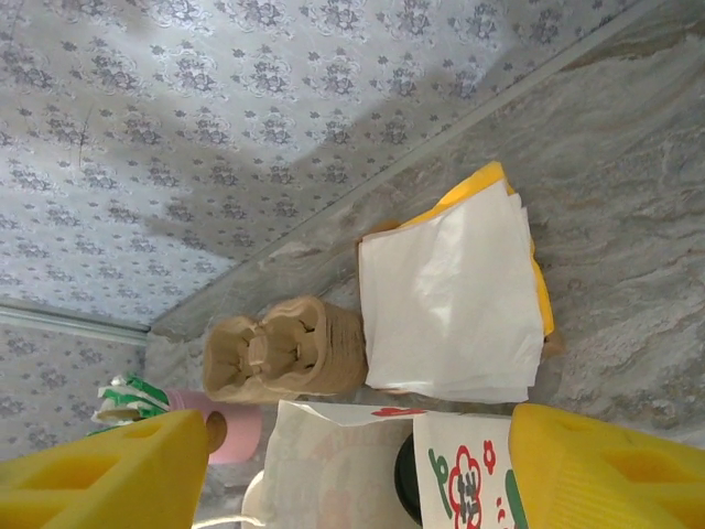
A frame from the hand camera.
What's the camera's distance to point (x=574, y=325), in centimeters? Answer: roughly 44.0 cm
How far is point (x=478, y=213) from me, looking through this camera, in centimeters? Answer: roughly 47.0 cm
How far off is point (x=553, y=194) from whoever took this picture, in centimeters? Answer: roughly 49.4 cm
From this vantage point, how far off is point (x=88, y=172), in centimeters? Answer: roughly 60.1 cm
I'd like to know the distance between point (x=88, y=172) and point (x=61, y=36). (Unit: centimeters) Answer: roughly 20.3 cm
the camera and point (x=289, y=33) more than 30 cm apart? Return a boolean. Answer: true
